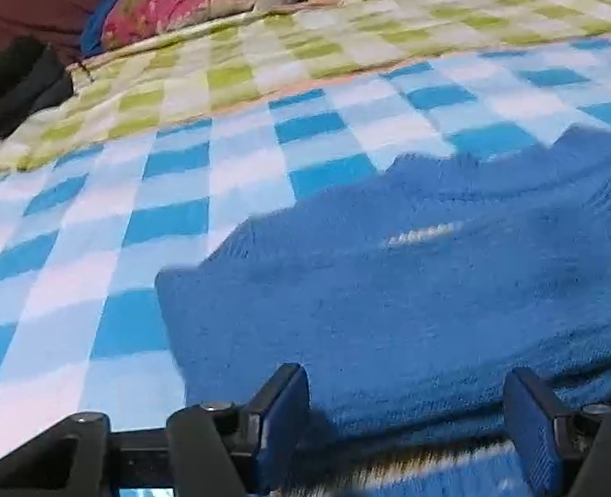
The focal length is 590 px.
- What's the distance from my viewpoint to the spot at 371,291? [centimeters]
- ~21.9 cm.
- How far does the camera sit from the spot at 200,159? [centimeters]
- ~46.2 cm.
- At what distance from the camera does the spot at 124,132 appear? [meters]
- ~0.581 m.
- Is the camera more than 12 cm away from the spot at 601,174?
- Yep.
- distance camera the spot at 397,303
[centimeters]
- ~21.1 cm.
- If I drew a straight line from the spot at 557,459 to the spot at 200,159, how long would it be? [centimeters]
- ~40.7 cm.
